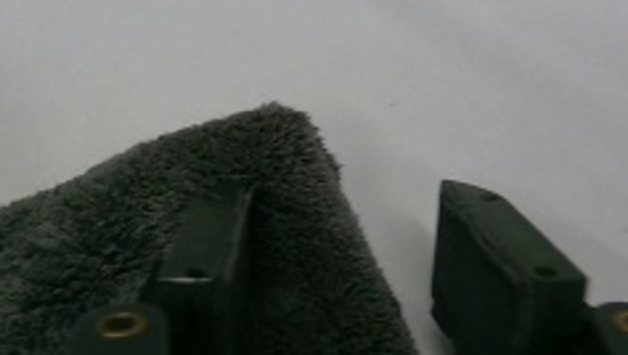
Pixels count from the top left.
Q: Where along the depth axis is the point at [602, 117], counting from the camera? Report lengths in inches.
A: 5.1in.
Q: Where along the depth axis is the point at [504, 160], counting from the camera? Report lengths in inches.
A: 5.0in.
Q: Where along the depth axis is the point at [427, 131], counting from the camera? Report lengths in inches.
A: 5.3in.
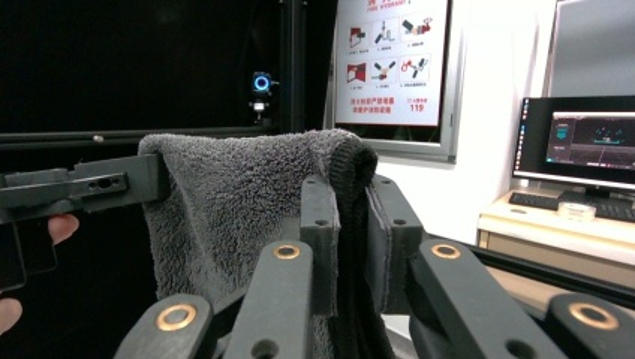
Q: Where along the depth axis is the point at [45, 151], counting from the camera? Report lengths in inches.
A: 35.2in.
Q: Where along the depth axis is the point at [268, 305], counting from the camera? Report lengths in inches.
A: 2.1in.
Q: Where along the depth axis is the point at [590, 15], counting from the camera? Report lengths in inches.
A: 54.8in.
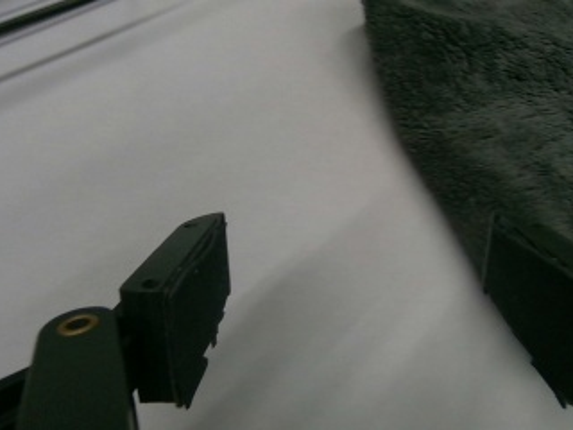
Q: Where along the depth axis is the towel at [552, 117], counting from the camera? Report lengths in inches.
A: 6.5in.
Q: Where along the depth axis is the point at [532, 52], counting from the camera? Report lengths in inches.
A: 6.7in.
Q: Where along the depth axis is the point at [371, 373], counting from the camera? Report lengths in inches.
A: 5.0in.
